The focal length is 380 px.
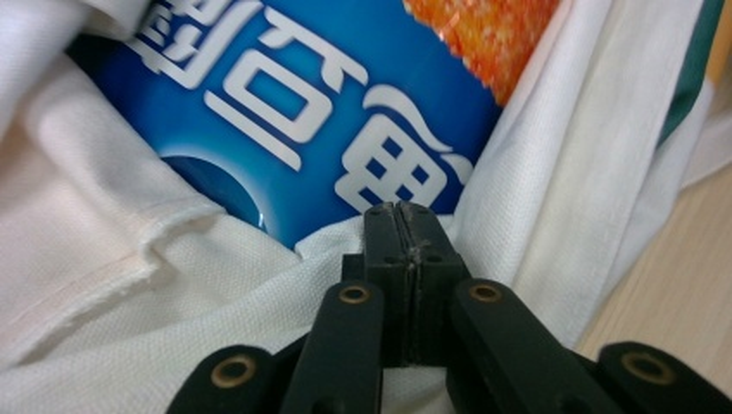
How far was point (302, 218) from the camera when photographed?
0.103 metres

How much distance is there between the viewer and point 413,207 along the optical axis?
9.6 centimetres

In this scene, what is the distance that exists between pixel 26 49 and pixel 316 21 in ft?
0.261

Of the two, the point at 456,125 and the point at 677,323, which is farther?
the point at 677,323

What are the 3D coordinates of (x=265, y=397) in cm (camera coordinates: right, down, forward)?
(-1.5, 2.8, 5.4)

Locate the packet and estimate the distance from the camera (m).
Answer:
(302, 112), 0.104 m

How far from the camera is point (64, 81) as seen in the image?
110 millimetres

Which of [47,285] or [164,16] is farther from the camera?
[164,16]

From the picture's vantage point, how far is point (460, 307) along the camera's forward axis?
69 mm

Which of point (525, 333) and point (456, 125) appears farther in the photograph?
point (456, 125)

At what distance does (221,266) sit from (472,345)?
5.7 centimetres

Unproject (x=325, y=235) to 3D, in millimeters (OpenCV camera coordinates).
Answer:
(-9, 7, 87)

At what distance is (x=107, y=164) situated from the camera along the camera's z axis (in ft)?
0.334

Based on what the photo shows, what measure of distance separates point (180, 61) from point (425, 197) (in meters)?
0.087

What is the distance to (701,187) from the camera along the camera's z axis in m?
0.159

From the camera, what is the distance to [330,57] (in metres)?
0.106

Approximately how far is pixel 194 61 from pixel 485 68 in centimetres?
8.9

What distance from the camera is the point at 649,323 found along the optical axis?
14.2 centimetres
